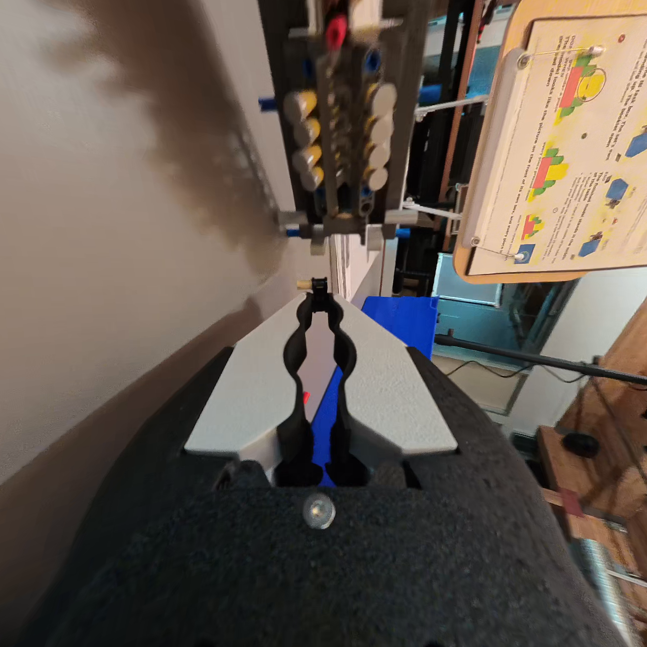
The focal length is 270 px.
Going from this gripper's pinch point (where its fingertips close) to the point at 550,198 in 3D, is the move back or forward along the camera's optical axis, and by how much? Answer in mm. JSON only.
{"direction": "forward", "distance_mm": 226}

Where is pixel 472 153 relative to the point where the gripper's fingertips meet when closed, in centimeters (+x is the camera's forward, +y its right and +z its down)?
(128.5, 78.8, -88.3)

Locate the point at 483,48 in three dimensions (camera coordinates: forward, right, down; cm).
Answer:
(257.6, 152.0, -261.4)

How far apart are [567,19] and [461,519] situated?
0.485m

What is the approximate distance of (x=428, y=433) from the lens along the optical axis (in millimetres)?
67

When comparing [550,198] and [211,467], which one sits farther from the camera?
[550,198]

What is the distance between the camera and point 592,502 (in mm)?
3446

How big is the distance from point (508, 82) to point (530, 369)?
4.948 m

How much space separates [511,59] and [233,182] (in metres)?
0.379

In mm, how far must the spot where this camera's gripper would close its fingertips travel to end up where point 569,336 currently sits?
4825

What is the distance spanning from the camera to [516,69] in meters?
0.292

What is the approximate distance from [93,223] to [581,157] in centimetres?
52.0

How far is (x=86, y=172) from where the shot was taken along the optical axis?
69 millimetres

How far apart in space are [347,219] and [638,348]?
5030mm

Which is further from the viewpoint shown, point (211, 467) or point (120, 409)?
point (120, 409)

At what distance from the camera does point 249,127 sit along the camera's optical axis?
4.70 inches

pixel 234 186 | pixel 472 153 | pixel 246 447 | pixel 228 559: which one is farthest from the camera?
pixel 472 153

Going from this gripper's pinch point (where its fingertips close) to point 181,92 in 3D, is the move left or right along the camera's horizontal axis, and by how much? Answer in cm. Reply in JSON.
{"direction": "left", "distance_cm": 4.5}

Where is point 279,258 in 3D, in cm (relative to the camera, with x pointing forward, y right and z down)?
(16.1, -2.6, -3.9)

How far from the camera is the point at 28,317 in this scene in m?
0.063

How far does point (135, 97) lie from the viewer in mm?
76

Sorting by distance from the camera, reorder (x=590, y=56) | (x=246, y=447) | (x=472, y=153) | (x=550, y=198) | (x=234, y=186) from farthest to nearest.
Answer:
(x=472, y=153) > (x=550, y=198) > (x=590, y=56) > (x=234, y=186) > (x=246, y=447)

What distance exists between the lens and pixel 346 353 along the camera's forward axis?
0.098 meters

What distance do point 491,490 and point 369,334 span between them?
5.7 cm

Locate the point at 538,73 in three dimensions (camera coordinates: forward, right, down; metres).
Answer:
(0.305, 0.242, -0.281)

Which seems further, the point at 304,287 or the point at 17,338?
the point at 304,287

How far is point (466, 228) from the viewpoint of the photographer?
1.302 ft
